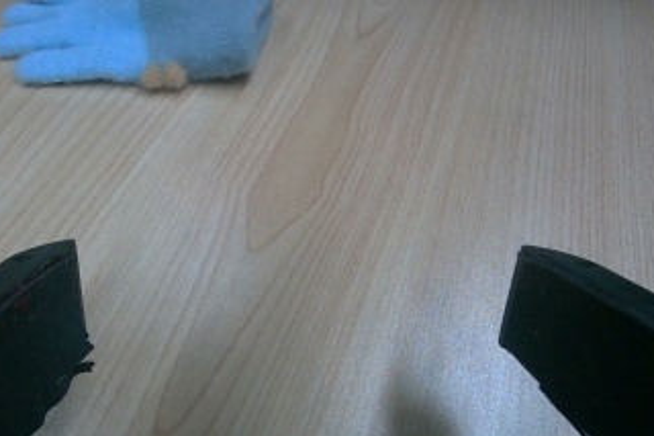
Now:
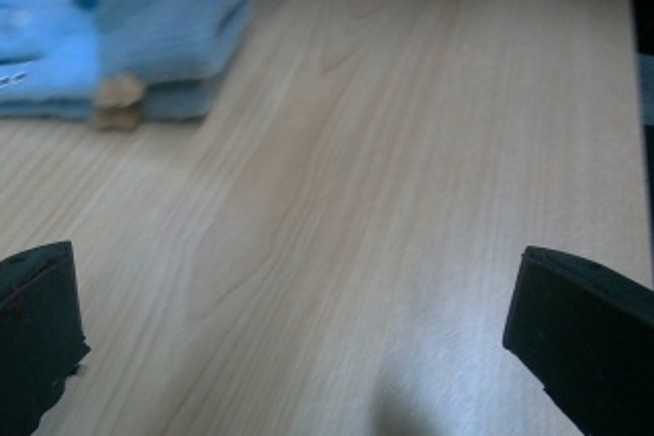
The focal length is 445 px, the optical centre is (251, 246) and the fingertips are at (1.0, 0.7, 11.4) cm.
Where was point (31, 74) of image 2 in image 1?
[80, 58]
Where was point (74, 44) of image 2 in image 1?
[122, 34]
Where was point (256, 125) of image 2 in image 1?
[299, 84]
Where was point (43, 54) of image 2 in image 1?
[92, 42]
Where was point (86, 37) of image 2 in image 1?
[133, 29]
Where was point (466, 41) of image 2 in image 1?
[496, 8]
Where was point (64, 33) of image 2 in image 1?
[112, 26]
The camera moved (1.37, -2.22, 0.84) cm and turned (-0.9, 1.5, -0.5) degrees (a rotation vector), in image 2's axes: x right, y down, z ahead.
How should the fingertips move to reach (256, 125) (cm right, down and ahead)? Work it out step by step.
In image 1: (299, 84)
Lens distortion: small
Corrected for the turn = (299, 84) rotated by (0.9, -1.5, 0.5) degrees = (289, 77)
Shift in y = 77 - 125 = -48 px
Pixels from centre = 77 - 246 = -169 px
Depth = (focal length * move down - pixels from centre * move ahead) / shift = (445 * (-2.22) - (-169) * 0.84) / (-48) = (-987.9 - (-141.96)) / (-48) = -845.94 / (-48) = 17.6 cm
Right of the camera = (x - centre x) * depth / focal length = (256 - 251) * 17.6 / 445 = 0.2 cm
Down from the camera = (y - centre y) * depth / focal length = (125 - 246) * 17.6 / 445 = -4.8 cm
Offset = (right, down, depth) - fingertips = (0.2, -4.8, 17.6) - (1.0, 0.7, 11.4) = (-0.8, -5.5, 6.2) cm
Is that point where the fingertips would close? no
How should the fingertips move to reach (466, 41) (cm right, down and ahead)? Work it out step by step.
In image 1: (496, 8)
Lens distortion: small
Corrected for the turn = (496, 8) rotated by (0.9, -1.5, 0.5) degrees = (485, 4)
Shift in y = 4 - 41 = -37 px
Pixels from centre = 4 - 246 = -242 px
Depth = (focal length * move down - pixels from centre * move ahead) / shift = (445 * (-2.22) - (-242) * 0.84) / (-37) = (-987.9 - (-203.28)) / (-37) = -784.62 / (-37) = 21.2 cm
Right of the camera ~ 10.4 cm
Down from the camera ~ -9.8 cm
Offset = (right, down, depth) - fingertips = (10.4, -9.8, 21.2) - (1.0, 0.7, 11.4) = (9.4, -10.5, 9.8) cm
Is that point where the fingertips would close? no
